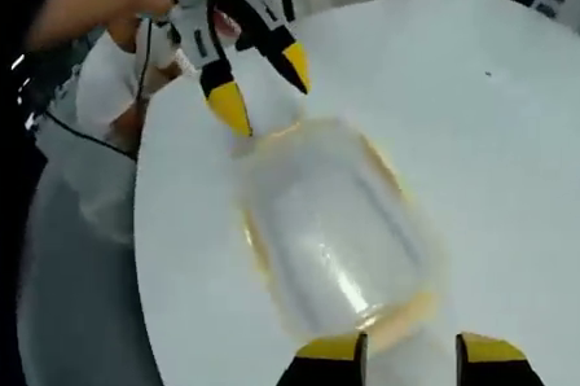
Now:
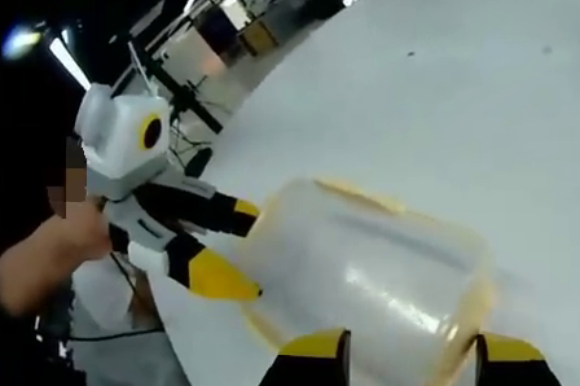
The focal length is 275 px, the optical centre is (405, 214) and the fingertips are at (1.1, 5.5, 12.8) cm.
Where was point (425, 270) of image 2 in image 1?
[387, 249]
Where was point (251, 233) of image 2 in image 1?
[274, 136]
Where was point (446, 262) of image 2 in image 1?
[407, 251]
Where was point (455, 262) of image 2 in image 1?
[413, 255]
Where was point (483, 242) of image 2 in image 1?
[446, 258]
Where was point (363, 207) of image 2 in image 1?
[380, 179]
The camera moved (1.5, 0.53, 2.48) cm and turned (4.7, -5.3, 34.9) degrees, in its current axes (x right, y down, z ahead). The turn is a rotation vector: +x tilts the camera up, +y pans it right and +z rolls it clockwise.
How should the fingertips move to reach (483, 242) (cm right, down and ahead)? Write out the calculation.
In image 1: (446, 258)
Lens distortion: too large to triangulate
Estimated depth ~ 20.1 cm
Right of the camera ~ 5.9 cm
Down from the camera ~ 2.1 cm
Offset = (right, down, depth) - fingertips = (5.9, 2.1, 20.1) - (1.1, 5.5, 12.8) = (4.8, -3.4, 7.3) cm
Is that point where the fingertips would close? no
